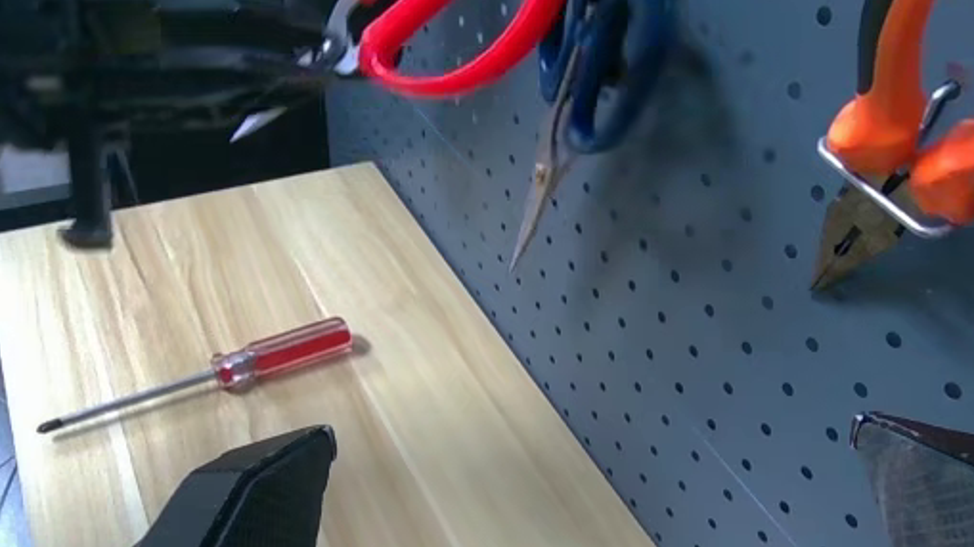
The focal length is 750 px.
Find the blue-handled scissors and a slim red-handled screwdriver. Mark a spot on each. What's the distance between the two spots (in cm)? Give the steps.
Blue-handled scissors: at (609, 39), depth ≈ 27.6 cm
Slim red-handled screwdriver: at (326, 339), depth ≈ 48.1 cm
Offset across the image ≈ 18.8 cm
Depth offset = 48.1 − 27.6 = 20.5 cm
Straight-line distance = √(offset across the image² + depth offset²) = √(18.8² + 20.5²) = 27.8 cm
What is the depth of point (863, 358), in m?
0.249
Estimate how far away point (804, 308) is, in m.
0.264
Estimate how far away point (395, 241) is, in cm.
57.9
